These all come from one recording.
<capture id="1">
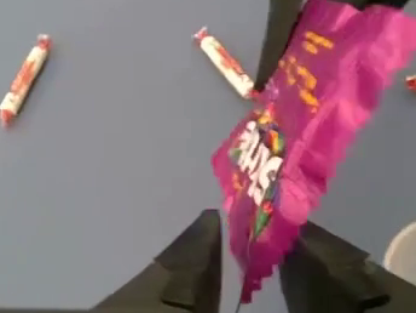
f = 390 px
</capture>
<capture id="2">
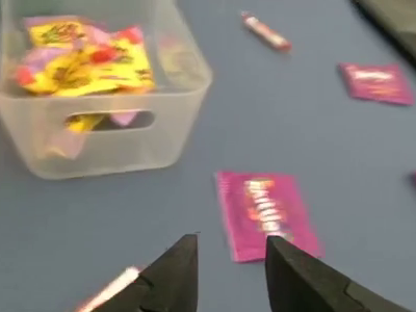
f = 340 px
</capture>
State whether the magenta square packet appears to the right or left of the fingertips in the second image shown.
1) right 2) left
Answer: 1
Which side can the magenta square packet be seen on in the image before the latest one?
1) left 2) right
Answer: 2
